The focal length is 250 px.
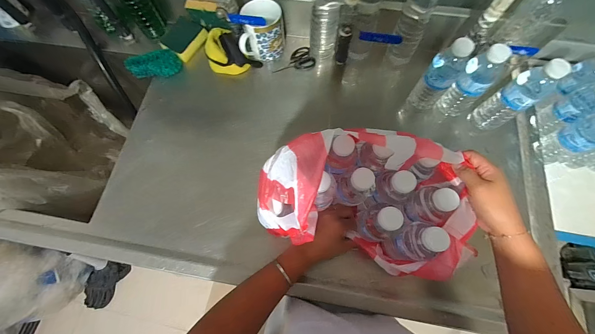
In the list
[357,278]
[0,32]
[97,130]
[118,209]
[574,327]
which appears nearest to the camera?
[574,327]

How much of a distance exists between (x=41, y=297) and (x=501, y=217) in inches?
65.91

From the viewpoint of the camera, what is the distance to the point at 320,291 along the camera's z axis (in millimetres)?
462

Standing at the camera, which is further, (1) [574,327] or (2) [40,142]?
(2) [40,142]

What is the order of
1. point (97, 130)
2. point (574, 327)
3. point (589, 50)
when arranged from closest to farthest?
point (574, 327) < point (589, 50) < point (97, 130)

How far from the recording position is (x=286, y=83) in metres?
0.69

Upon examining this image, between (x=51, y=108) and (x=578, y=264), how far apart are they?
2.24 m

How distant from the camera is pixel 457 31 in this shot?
567 mm

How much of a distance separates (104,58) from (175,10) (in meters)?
0.23

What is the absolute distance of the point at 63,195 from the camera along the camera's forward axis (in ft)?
2.02

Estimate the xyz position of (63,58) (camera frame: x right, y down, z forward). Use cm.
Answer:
(-76.3, -35.6, 82.2)

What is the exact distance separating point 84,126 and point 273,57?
0.80 metres

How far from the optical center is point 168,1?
641 mm

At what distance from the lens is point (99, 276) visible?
1270 millimetres

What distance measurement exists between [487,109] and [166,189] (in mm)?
693

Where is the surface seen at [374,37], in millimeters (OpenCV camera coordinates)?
(150, -251, 489)

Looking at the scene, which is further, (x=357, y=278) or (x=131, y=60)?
(x=131, y=60)

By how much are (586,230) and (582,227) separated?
0.045ft

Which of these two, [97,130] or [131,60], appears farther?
[97,130]

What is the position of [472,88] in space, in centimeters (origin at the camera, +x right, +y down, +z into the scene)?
(32.4, -14.6, 46.5)

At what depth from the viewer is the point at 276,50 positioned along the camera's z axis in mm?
611

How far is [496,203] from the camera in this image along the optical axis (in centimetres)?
34.1

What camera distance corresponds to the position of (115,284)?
1331 mm
